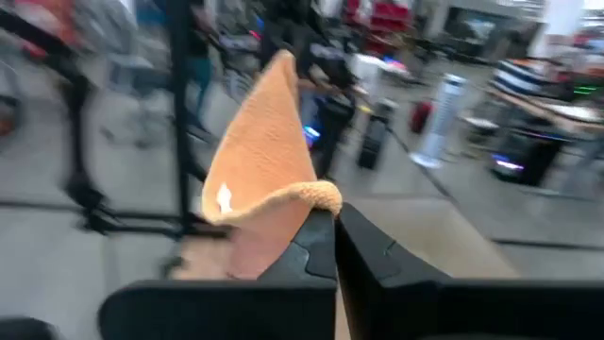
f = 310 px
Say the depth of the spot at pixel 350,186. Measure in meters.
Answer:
2.82 metres.
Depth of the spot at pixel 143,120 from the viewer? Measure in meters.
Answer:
3.20 metres.
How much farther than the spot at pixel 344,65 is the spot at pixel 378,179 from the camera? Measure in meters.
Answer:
2.56 metres.
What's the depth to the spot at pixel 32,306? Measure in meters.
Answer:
1.37 metres.
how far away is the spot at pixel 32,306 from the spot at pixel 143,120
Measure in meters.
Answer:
2.20 metres.
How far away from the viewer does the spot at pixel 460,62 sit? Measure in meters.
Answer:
4.87 metres.
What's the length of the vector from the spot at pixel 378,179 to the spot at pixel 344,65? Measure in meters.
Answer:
2.67 metres.
